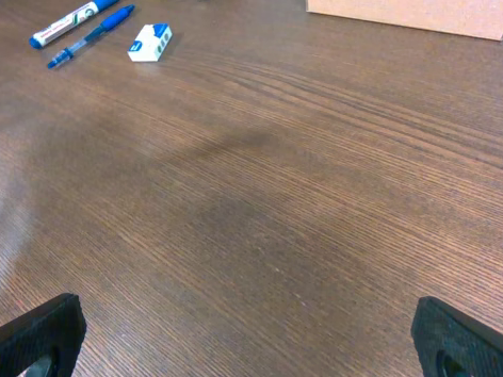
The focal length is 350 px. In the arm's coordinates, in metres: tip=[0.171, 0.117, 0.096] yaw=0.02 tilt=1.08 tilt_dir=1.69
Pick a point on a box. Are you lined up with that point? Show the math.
Box: at (149, 45)
Spot straight below the gripper: (284, 373)
Gap right in the picture ≈ -0.131 m
Gap up in the picture ≈ 0.319 m
Picture right, in the arm's axes = (cos(yaw), sin(yaw)) = (cos(0.02), sin(0.02)) = (1.000, 0.020)
Picture up, in the arm's axes = (-sin(yaw), cos(yaw)) = (-0.020, 1.000)
Move = gap right × picture right + gap up × picture up = -0.131 × (1.000, 0.020) + 0.319 × (-0.020, 1.000) = (-0.137, 0.316) m
New position = tip + move = (0.171, 0.117) + (-0.137, 0.316) = (0.034, 0.433) m
Distance to move = √((-0.137)² + 0.316²) = 0.344 m
Lined up (within 0.02 m)? 0.344 ≥ 0.02, so no
